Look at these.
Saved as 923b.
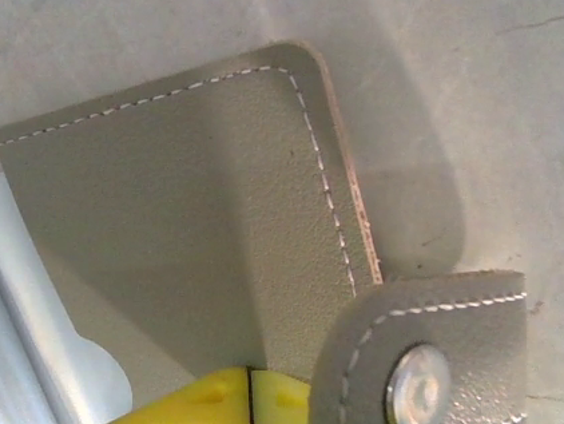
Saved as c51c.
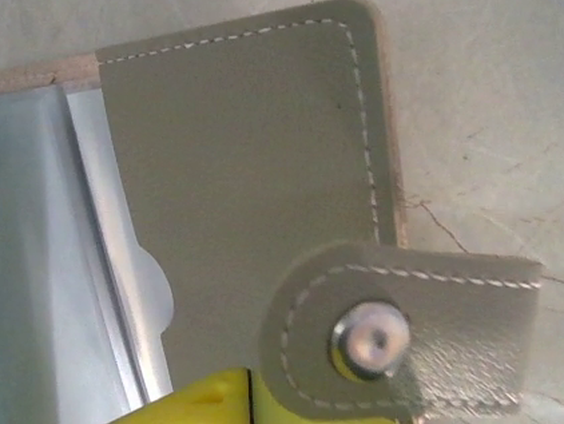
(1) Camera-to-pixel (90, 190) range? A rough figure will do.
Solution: That's 5 inches.
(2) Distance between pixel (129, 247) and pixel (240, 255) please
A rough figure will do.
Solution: Somewhere around 1 inch.
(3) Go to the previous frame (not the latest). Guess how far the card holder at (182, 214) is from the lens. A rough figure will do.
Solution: The camera is 3 inches from the card holder at (182, 214).
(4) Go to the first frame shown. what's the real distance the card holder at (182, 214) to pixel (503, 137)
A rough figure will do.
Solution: roughly 2 inches
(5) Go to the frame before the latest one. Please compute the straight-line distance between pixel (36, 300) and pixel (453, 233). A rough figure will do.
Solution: roughly 3 inches
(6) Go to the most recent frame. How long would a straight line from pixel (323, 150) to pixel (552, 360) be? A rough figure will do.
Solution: My estimate is 2 inches.
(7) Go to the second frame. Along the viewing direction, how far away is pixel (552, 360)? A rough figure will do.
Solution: Roughly 4 inches.
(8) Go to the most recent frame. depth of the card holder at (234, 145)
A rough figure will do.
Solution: 4 inches, roughly.
